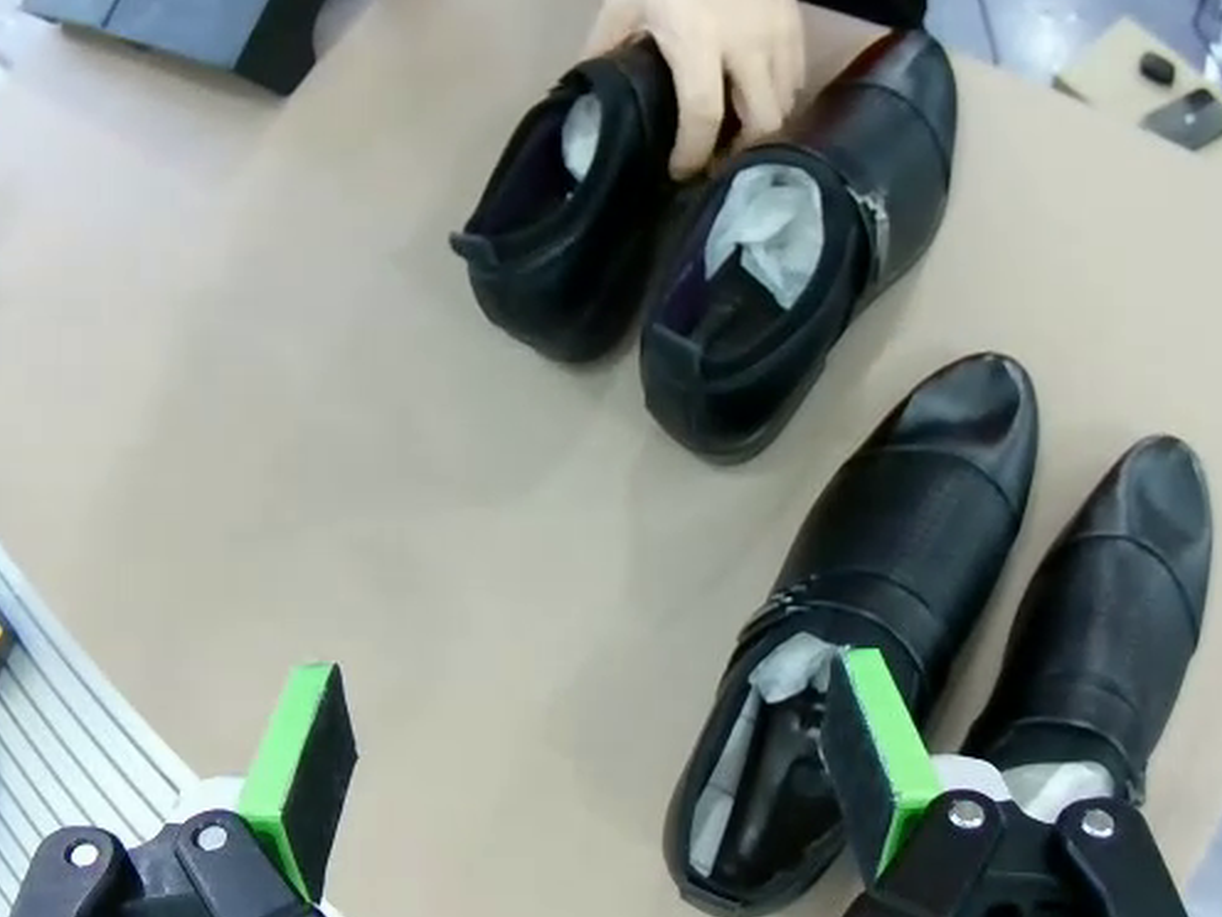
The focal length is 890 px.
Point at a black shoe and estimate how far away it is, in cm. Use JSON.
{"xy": [555, 245], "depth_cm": 38.8}
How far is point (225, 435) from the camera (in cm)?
53.2
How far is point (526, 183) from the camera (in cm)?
39.0
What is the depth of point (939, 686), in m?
0.308
